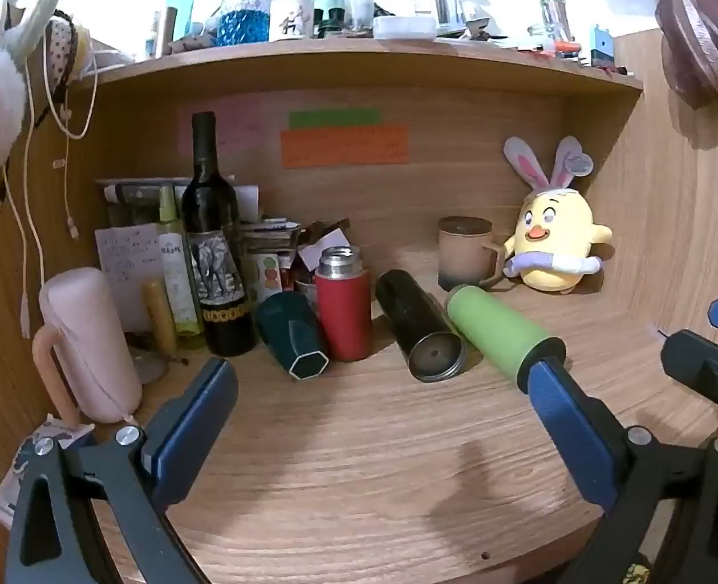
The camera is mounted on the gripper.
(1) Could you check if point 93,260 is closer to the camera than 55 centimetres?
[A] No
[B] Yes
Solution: B
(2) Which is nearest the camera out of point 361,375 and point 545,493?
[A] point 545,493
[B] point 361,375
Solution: A
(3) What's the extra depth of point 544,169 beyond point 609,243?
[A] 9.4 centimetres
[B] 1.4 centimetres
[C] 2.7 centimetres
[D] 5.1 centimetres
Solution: A
